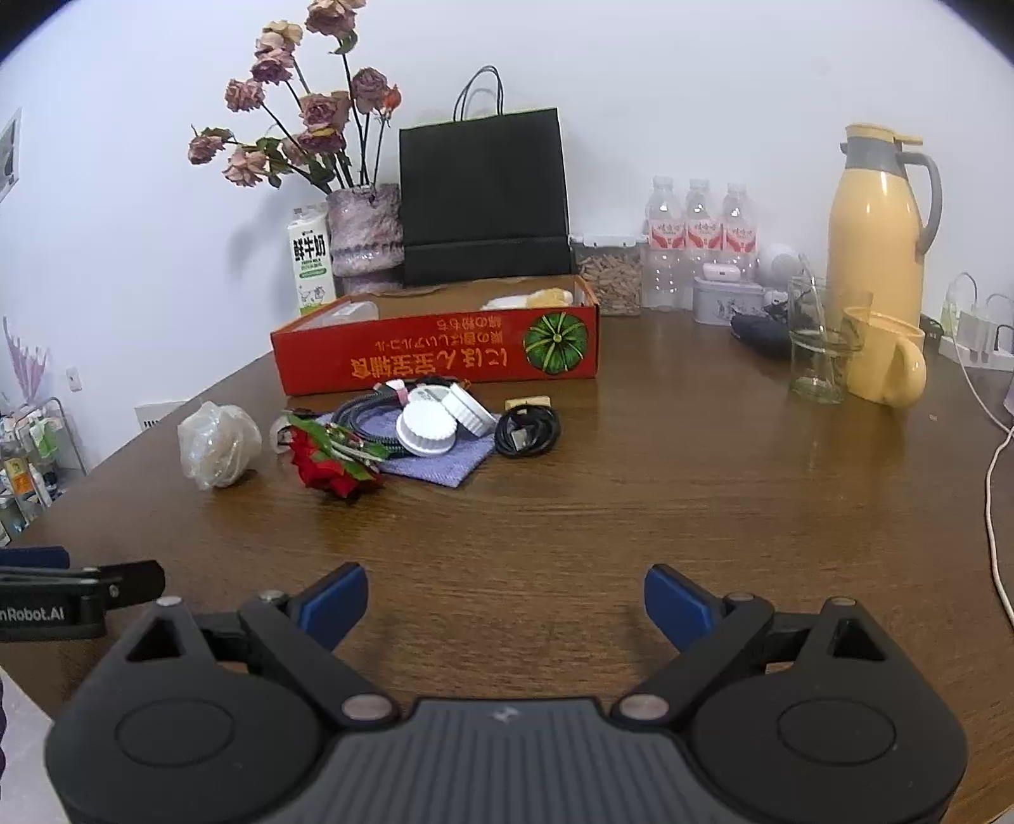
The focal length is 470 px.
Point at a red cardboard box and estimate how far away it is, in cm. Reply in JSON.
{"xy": [435, 330], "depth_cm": 41.6}
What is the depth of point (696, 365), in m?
0.456
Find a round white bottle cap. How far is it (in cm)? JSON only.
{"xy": [428, 430], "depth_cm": 30.4}
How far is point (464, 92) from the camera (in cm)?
61.3
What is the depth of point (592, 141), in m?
0.632
